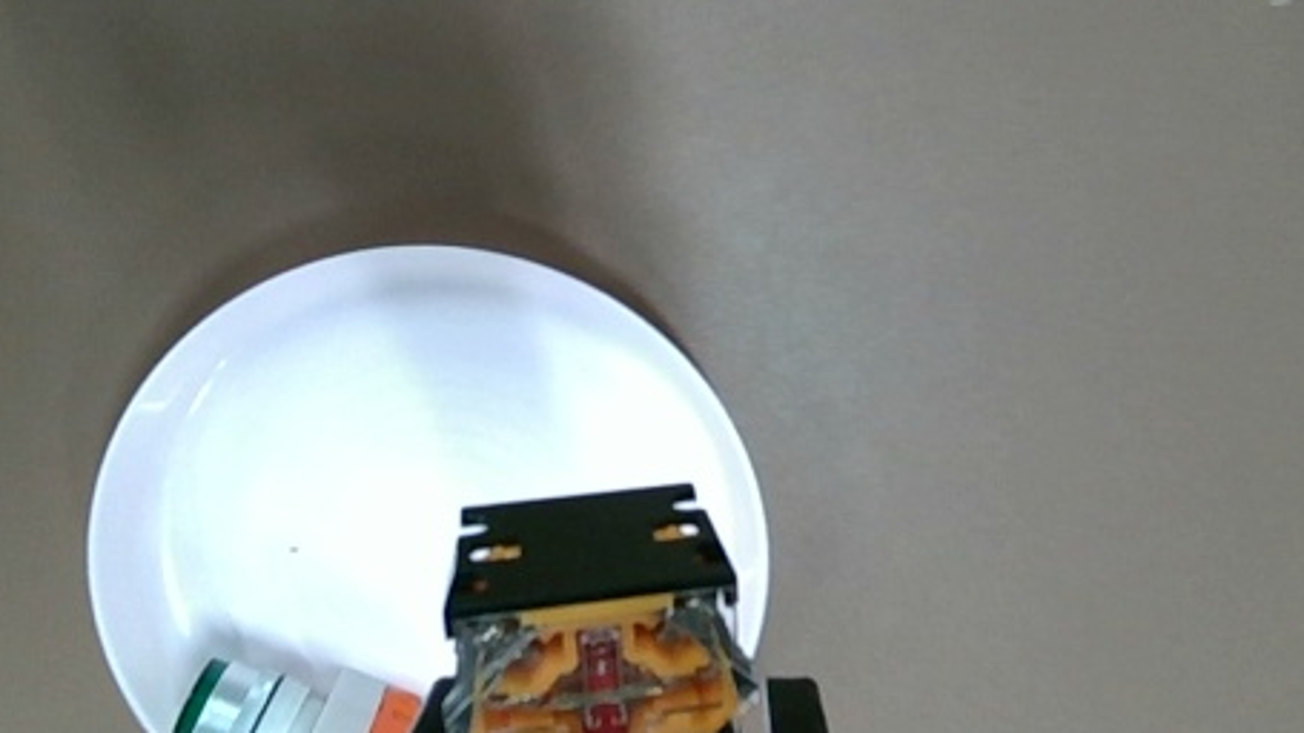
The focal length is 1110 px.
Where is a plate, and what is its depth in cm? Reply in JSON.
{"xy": [299, 456], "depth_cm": 31.0}
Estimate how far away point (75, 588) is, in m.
0.317
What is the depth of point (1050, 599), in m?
0.344
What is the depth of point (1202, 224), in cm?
32.3
